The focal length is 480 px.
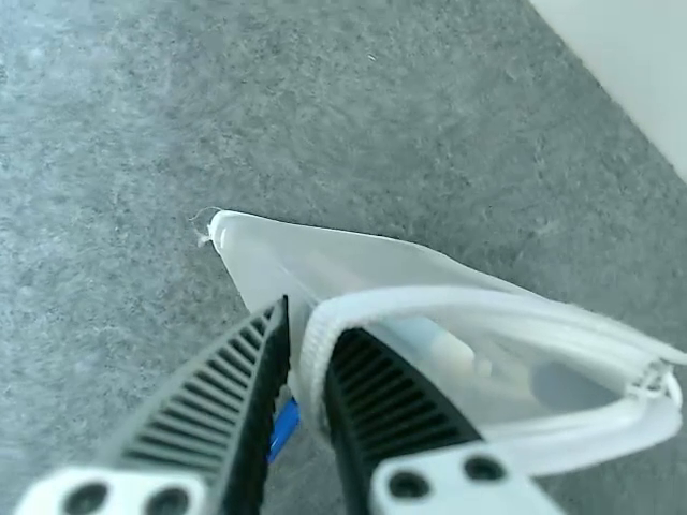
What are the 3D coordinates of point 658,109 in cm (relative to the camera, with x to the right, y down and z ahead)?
(25.0, -12.0, 38.4)

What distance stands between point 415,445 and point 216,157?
0.829ft

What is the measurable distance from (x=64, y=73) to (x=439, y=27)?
25.5cm

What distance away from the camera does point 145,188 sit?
0.935ft

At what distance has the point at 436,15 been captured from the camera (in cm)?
36.2

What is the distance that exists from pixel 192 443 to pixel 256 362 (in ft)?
0.086

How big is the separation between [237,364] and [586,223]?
1.053ft

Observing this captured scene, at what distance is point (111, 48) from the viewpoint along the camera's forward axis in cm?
29.2

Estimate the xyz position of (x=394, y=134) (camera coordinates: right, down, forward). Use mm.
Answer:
(36, -87, 333)

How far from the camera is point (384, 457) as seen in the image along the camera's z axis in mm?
84

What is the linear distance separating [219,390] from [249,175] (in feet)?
0.723

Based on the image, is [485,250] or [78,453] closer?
[78,453]

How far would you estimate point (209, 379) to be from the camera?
0.102 m

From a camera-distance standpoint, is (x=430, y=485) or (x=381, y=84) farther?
(x=381, y=84)

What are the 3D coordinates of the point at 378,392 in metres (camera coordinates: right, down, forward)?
(0.007, 0.027, 0.099)

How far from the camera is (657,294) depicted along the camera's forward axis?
0.364 metres

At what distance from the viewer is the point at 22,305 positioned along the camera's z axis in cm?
26.1

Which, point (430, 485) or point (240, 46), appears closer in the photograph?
point (430, 485)

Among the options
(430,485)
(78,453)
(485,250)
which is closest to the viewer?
(430,485)

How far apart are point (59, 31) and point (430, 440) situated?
12.50 inches

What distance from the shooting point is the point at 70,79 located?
0.283 m

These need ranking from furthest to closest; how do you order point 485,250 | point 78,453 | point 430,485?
point 485,250 > point 78,453 > point 430,485

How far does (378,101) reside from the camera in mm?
339
